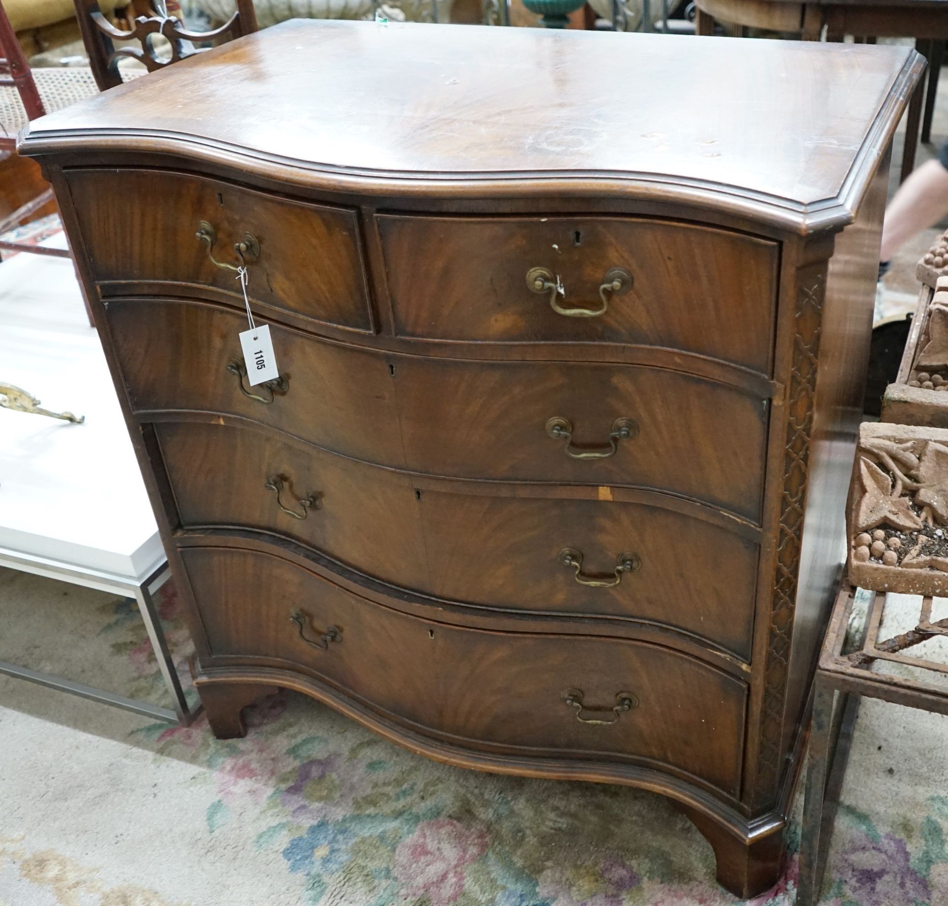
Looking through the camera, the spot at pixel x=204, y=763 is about 6.8 feet away.
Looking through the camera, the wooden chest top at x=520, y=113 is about 5.2 feet away.
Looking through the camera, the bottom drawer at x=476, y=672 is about 5.9 feet away.
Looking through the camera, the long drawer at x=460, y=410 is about 5.2 feet away.
